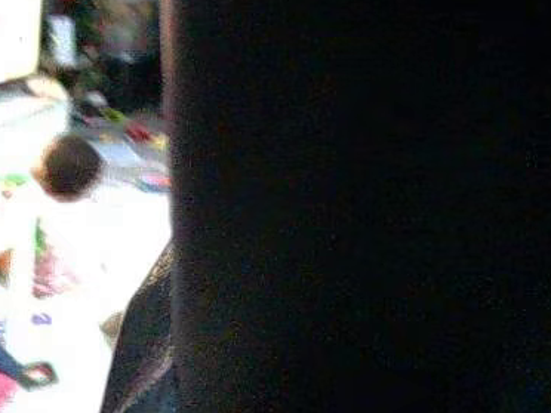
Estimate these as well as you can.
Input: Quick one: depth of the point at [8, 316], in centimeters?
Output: 126.4 cm
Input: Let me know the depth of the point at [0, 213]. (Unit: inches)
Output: 43.0 in
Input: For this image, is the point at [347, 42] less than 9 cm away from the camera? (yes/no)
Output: yes
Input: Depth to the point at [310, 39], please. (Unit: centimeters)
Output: 5.1 cm
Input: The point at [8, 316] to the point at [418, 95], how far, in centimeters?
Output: 136.5 cm
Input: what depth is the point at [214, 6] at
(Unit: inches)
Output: 2.0 in
